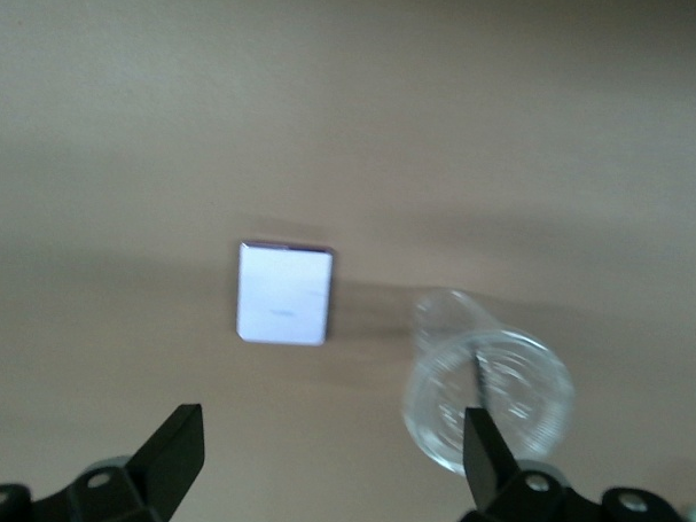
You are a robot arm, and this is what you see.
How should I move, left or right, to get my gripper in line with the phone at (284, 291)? Compared with the jaws, the phone at (284, 291) is off to the left.
